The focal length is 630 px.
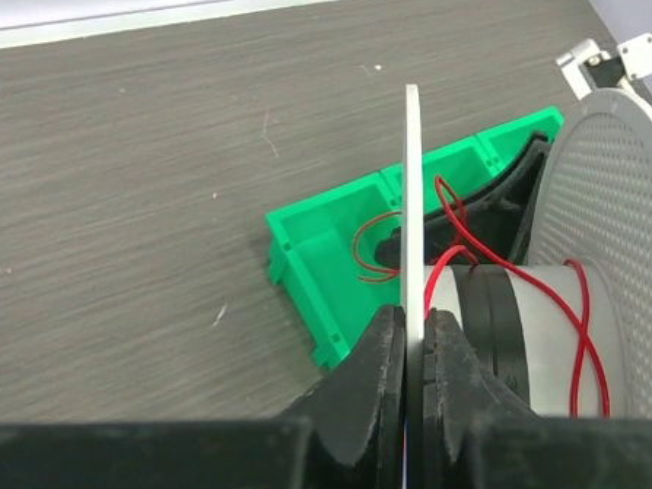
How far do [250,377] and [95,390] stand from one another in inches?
4.85

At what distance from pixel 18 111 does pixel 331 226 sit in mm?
310

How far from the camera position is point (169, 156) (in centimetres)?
64.8

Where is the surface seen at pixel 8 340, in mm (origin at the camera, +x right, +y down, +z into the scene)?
(-253, 78, 550)

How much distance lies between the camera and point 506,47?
820 mm

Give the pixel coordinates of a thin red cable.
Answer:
(584, 326)

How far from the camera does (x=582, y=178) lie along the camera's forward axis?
19.2cm

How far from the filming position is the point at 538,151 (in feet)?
1.054

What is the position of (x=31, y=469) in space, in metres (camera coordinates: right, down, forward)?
(-0.015, 0.011, 0.034)

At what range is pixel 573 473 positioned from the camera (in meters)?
0.030

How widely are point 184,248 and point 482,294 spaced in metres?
0.466

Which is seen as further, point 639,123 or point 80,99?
point 80,99

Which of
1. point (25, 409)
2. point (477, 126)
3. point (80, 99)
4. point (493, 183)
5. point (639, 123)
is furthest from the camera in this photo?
point (477, 126)

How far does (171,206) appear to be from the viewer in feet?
2.053

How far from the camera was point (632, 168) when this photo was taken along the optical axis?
0.157 m

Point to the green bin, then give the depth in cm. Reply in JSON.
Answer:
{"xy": [327, 253], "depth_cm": 63.5}

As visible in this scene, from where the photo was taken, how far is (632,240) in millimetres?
156

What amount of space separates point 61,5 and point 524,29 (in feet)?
1.854

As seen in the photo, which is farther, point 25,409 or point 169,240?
point 169,240
